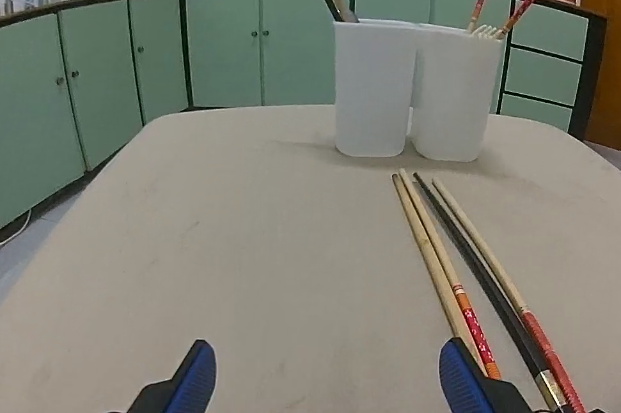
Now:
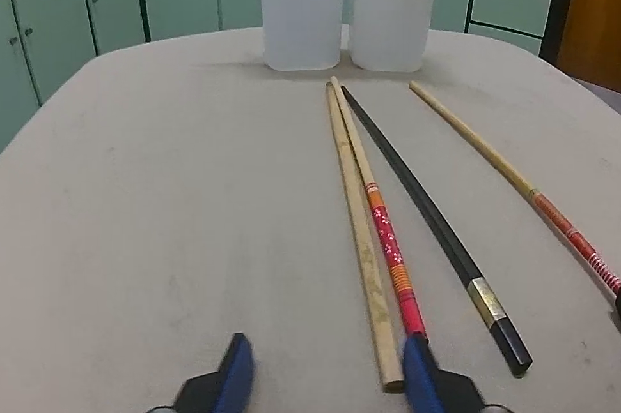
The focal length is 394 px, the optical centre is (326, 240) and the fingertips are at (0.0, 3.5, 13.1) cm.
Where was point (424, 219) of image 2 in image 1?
[502, 321]
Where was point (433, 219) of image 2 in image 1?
[509, 319]
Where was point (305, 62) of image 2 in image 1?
[373, 149]
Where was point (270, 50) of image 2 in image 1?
[341, 135]
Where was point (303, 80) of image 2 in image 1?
[372, 167]
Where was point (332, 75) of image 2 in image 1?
[400, 166]
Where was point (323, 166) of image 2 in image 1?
[400, 262]
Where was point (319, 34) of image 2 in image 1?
[388, 122]
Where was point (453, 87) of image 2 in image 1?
[507, 179]
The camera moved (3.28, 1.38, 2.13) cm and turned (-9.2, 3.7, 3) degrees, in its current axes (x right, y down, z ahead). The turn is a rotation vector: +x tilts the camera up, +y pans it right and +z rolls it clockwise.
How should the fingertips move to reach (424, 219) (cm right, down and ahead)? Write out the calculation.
Same point in image 1: (502, 321)
Lens distortion: too large to triangulate
Depth by eye ≈ 17.9 cm
Right of the camera = (x - centre x) · depth / focal length = (424 - 326) · 17.9 / 394 = 4.5 cm
Down from the camera = (y - centre y) · depth / focal length = (219 - 240) · 17.9 / 394 = -1.0 cm
Offset = (right, down, depth) - fingertips = (4.5, -1.0, 17.9) - (0.0, 3.5, 13.1) = (4.5, -4.5, 4.8) cm
Would the fingertips close on that exact spot? no
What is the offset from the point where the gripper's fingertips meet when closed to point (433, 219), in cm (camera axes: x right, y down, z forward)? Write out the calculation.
Same point in image 1: (509, 319)
Lens distortion: too large to triangulate
Depth by eye ≈ 17.4 cm
Right of the camera ≈ 4.9 cm
Down from the camera ≈ -1.0 cm
Offset = (right, down, depth) - fingertips = (4.9, -1.0, 17.4) - (0.0, 3.5, 13.1) = (4.9, -4.5, 4.3) cm
Would the fingertips close on that exact spot? no
